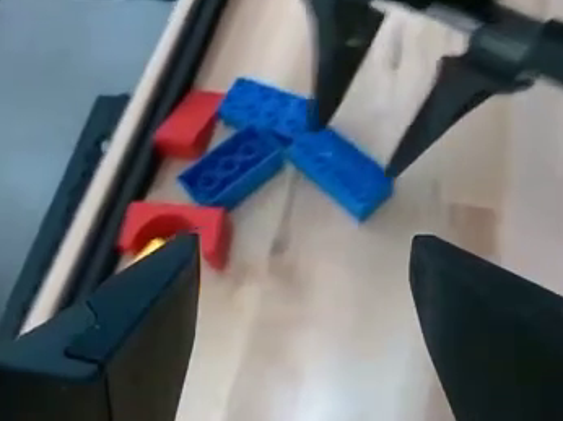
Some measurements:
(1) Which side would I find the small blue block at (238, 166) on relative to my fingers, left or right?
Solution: Left.
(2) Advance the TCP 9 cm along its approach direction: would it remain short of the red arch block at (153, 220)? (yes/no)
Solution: Yes.
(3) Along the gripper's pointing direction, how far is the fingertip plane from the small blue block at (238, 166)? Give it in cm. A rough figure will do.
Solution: 22 cm.
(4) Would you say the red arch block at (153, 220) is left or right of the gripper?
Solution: Left.
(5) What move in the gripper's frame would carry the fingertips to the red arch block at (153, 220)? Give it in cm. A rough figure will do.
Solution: 7 cm to the left, 9 cm down and 19 cm forward.
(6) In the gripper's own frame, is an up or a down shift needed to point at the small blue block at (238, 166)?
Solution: Down.
